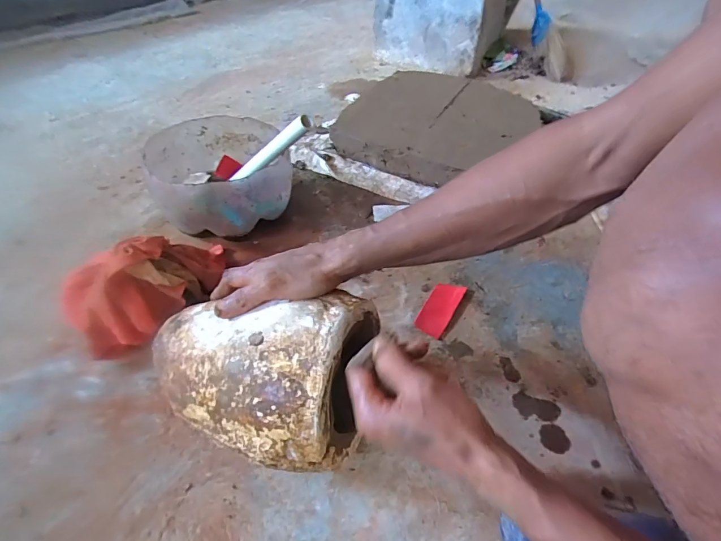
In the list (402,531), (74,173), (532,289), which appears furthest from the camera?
(74,173)

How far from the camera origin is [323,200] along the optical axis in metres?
0.769

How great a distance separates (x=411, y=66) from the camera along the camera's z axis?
4.277ft

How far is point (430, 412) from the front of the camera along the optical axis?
0.267 m

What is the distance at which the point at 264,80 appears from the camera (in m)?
1.194

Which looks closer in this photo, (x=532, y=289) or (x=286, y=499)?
(x=286, y=499)

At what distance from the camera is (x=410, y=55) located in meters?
1.265

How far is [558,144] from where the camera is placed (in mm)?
309

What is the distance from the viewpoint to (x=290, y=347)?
331 mm

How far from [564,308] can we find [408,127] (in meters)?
0.471

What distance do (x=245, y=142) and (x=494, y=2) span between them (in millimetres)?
999

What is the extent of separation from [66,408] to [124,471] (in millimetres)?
118

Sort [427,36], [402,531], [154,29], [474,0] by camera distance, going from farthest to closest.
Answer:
1. [154,29]
2. [427,36]
3. [474,0]
4. [402,531]

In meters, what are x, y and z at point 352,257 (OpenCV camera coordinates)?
(-0.008, -0.012, 0.359)

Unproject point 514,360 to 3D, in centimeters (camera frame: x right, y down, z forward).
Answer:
(20.8, 12.1, 52.6)

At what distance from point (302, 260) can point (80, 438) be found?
343 mm

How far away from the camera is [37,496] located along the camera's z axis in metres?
0.407

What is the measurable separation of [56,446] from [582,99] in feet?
4.483

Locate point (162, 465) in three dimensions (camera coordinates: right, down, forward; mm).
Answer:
(-219, 215, 430)

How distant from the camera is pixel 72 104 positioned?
3.350 ft

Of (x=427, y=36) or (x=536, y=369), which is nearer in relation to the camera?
(x=536, y=369)

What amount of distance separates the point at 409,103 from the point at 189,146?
1.571 feet

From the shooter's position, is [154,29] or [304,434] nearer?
[304,434]
